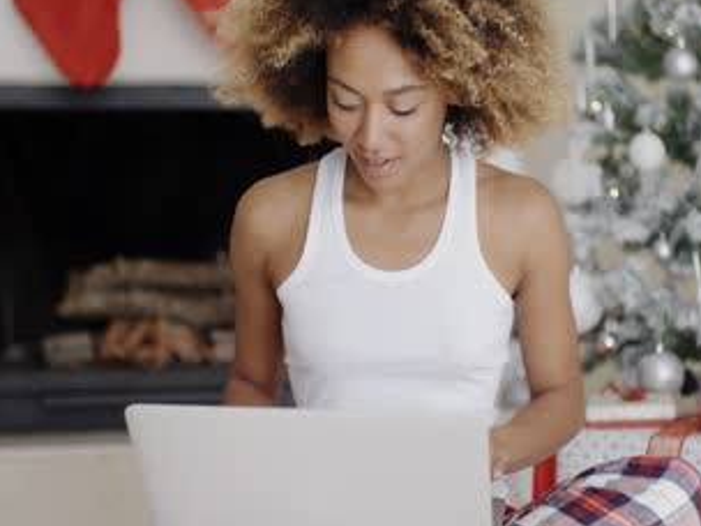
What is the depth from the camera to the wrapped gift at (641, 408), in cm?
243.9
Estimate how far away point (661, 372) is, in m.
2.719
